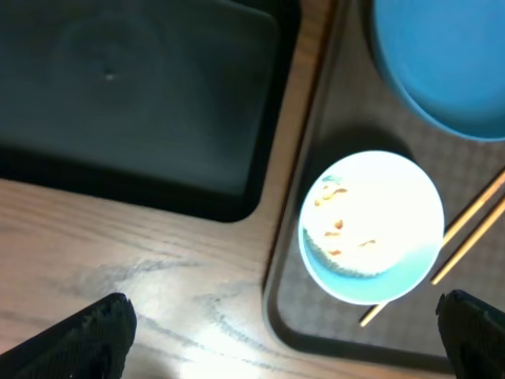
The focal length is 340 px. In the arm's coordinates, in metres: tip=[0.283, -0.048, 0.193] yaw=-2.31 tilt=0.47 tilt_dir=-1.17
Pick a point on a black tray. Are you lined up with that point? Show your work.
Black tray: pixel (114, 95)
Spot straight below the gripper: (234, 223)
Error right in the picture ≈ -0.095 m
Error up in the picture ≈ 0.103 m
Picture right, in the arm's axes = (cos(yaw), sin(yaw)) = (cos(-2.31), sin(-2.31)) = (-0.674, -0.739)
Picture up, in the arm's axes = (-sin(yaw), cos(yaw)) = (0.739, -0.674)
Move = error right · picture right + error up · picture up = -0.095 · (-0.674, -0.739) + 0.103 · (0.739, -0.674) = (0.140, 0.001) m
Goal = tip + move = (0.283, -0.048) + (0.140, 0.001) = (0.423, -0.047) m
Length of the move = √(0.140² + 0.001²) = 0.140 m
Lined up (within 0.02 m)? 0.140 ≥ 0.02, so no
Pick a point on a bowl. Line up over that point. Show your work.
Bowl: pixel (382, 167)
Spot straight below the gripper: (234, 223)
Error right in the picture ≈ 0.119 m
Error up in the picture ≈ 0.048 m
Picture right, in the arm's axes = (cos(yaw), sin(yaw)) = (cos(-2.31), sin(-2.31)) = (-0.674, -0.739)
Picture up, in the arm's axes = (-sin(yaw), cos(yaw)) = (0.739, -0.674)
Move = error right · picture right + error up · picture up = 0.119 · (-0.674, -0.739) + 0.048 · (0.739, -0.674) = (-0.045, -0.120) m
Goal = tip + move = (0.283, -0.048) + (-0.045, -0.120) = (0.238, -0.168) m
Length of the move = √((-0.045)² + (-0.120)²) = 0.128 m
Lined up already (within 0.02 m)? 0.128 ≥ 0.02, so no
